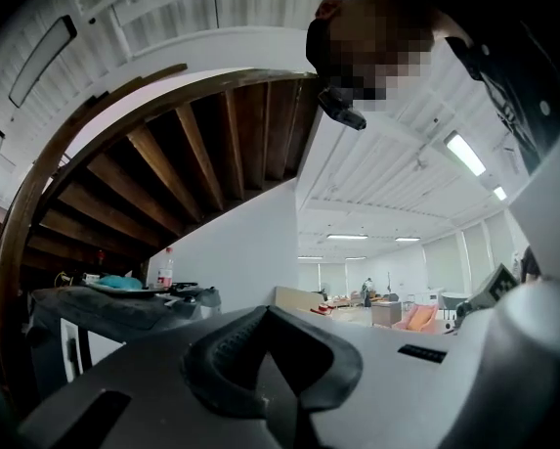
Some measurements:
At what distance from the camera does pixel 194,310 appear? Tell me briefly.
Looks like 0.40 m.
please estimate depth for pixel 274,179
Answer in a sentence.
It's about 1.82 m away.
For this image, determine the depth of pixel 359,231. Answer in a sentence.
It's 3.99 m away.
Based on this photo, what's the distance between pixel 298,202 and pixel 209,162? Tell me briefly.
About 1.50 m.
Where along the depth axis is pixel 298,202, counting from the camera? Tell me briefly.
2.29 m.
